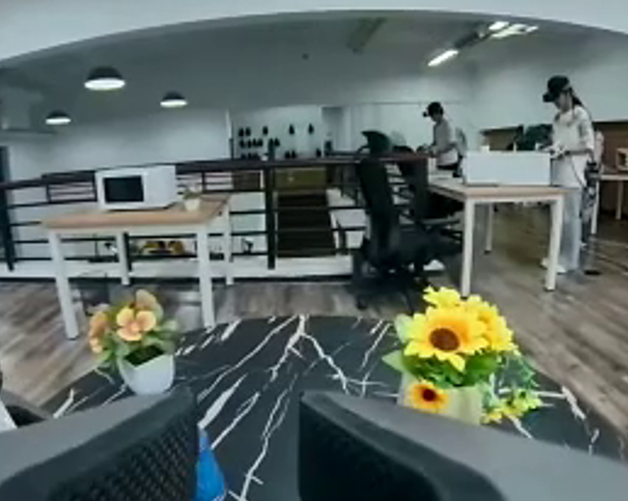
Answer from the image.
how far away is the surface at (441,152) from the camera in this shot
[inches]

178 inches

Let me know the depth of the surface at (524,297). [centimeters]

264 centimeters

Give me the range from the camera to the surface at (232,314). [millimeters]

2473 millimeters

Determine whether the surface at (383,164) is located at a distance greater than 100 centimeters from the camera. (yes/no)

Yes

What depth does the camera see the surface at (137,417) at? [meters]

0.08 meters

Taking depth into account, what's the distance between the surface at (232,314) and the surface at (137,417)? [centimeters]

248 centimeters

